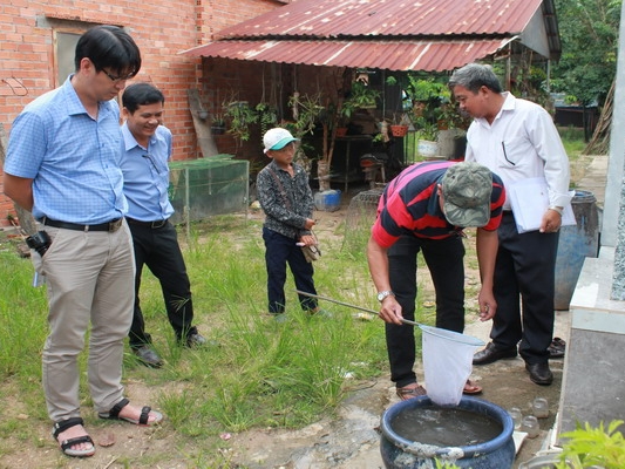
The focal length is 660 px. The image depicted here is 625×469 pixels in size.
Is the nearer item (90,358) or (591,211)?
(90,358)

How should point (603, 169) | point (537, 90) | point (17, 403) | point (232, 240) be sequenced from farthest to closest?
point (603, 169) > point (537, 90) > point (232, 240) > point (17, 403)

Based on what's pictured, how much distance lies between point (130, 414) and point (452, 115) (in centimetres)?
704

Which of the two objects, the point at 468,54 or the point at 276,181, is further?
the point at 468,54

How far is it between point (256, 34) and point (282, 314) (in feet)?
23.2

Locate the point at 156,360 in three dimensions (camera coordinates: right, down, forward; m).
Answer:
(-0.98, 0.79, 4.14)

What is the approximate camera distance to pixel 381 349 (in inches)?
171

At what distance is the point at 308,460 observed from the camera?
3168mm

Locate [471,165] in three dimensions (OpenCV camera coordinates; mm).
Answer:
(655, -282, 2701)

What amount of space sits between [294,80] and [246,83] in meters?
1.25

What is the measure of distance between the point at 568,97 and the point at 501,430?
2249 cm

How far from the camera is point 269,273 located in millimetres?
4828

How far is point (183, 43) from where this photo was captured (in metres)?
10.3

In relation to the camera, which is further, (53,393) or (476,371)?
(476,371)

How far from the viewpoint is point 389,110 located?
1321 cm

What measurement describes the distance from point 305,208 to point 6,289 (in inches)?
94.7

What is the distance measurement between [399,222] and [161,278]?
1855mm

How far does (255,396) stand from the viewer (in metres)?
3.74

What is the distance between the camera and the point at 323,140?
11.5 metres

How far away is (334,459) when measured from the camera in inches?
125

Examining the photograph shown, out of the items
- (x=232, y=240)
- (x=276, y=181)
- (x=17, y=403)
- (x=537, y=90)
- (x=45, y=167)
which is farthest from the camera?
(x=537, y=90)

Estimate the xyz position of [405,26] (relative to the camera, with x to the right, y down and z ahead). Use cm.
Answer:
(137, -307, 972)

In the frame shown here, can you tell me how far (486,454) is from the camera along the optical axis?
2357mm
